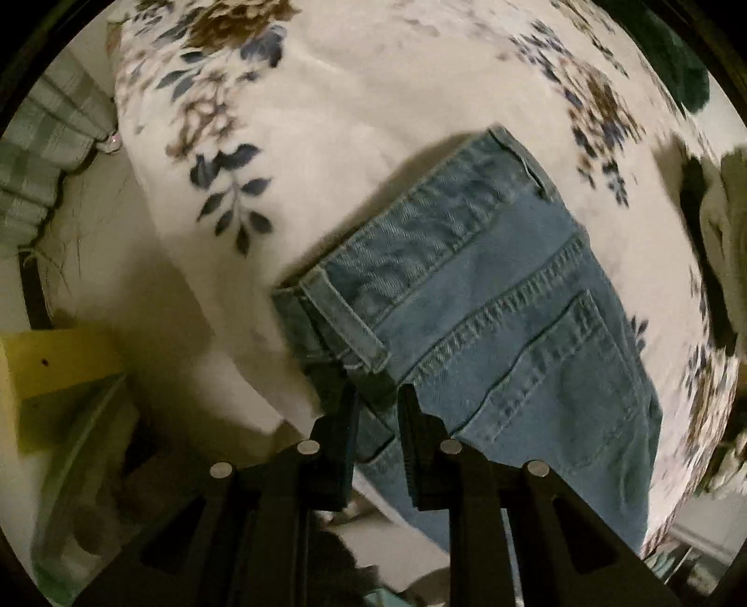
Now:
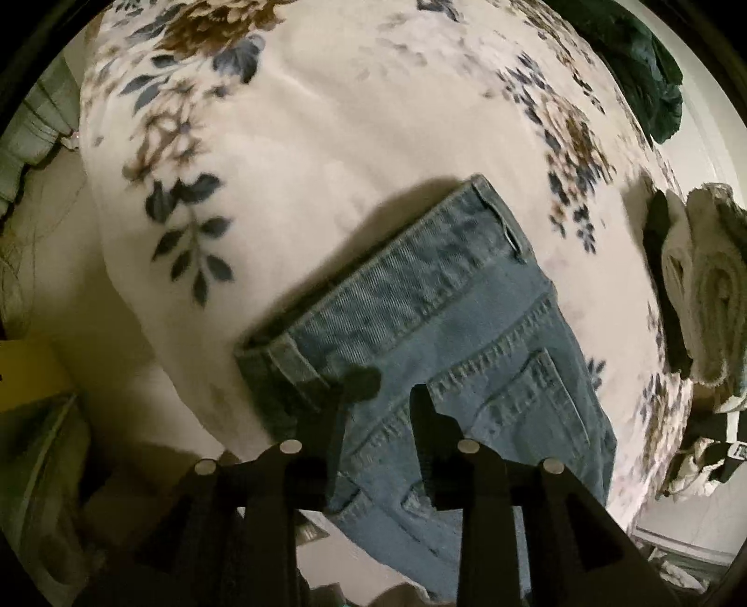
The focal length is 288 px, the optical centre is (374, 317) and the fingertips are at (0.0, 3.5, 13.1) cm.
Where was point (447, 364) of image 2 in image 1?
[482, 300]
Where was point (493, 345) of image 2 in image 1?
[527, 281]
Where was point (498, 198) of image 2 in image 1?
[515, 141]
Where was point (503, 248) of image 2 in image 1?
[526, 184]
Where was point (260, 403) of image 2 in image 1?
[295, 339]
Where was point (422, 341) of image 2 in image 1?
[454, 274]
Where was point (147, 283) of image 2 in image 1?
[193, 241]
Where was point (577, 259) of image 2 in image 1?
[609, 211]
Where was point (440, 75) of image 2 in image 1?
[453, 43]
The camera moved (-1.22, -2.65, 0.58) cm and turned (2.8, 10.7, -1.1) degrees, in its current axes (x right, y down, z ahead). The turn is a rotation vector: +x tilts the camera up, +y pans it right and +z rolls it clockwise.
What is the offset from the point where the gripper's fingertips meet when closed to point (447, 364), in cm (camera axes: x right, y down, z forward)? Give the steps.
Match in image 1: (482, 300)
Lens distortion: small
Without the rotation = (482, 300) rotated by (-2.8, -10.7, 1.1) degrees = (424, 316)
Parallax in y = 316 − 364 = -48 px
Pixels from centre = 316 − 317 = -1 px
Depth = (focal length × move down − pixels from centre × move ahead) ÷ parallax = (288 × (-2.65) − (-1) × 0.58) ÷ (-48) = (-763.2 − (-0.58)) ÷ (-48) = -762.62 ÷ (-48) = 15.9 cm
Right of the camera ≈ 4.2 cm
Down from the camera ≈ 2.7 cm
From the fingertips = (right, down, depth) − fingertips = (4.2, 2.7, 15.9) − (0.0, 3.5, 13.1) = (4.2, -0.8, 2.8) cm
Is that point where the fingertips would close? no
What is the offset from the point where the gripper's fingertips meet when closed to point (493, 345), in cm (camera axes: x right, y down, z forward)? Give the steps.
Match in image 1: (527, 281)
Lens distortion: too large to triangulate
Depth by eye ≈ 16.0 cm
Right of the camera ≈ 7.1 cm
Down from the camera ≈ 1.6 cm
From the fingertips = (right, down, depth) − fingertips = (7.1, 1.6, 16.0) − (0.0, 3.5, 13.1) = (7.1, -1.9, 2.9) cm
Is that point where the fingertips would close? no
